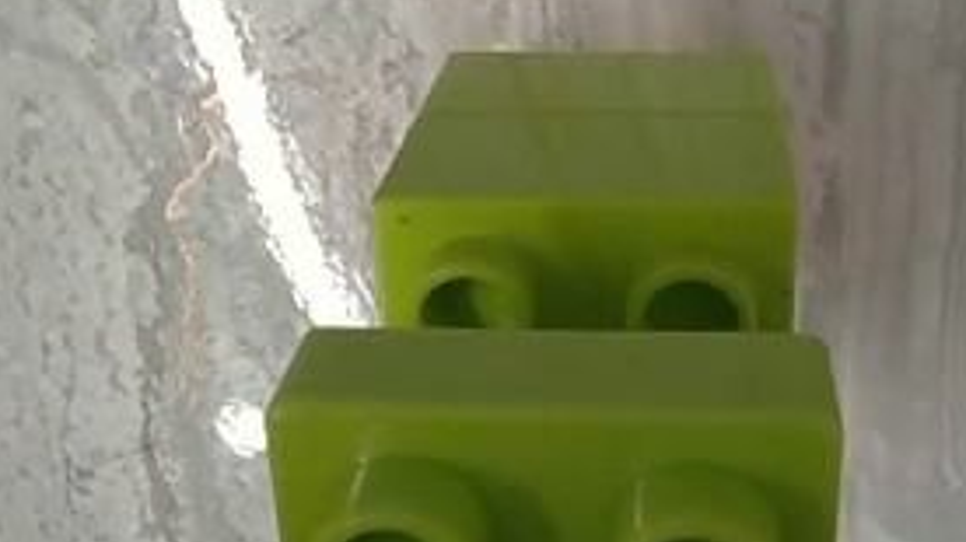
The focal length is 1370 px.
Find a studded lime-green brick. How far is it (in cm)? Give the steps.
Pixel: (561, 194)
Edge pixels: (379, 189), (792, 194)
Span in the image = sqrt((792 - 379)^2 + (194 - 189)^2) = 413 px
Physical span ≈ 3.1 cm
Distance = focal length * physical span / span in the image = 1370 * 3.1 / 413 = 10.3 cm
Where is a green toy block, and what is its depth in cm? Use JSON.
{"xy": [561, 536], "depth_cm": 7.5}
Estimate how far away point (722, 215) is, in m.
0.099
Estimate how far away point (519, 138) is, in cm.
11.3
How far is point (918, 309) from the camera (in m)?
0.184
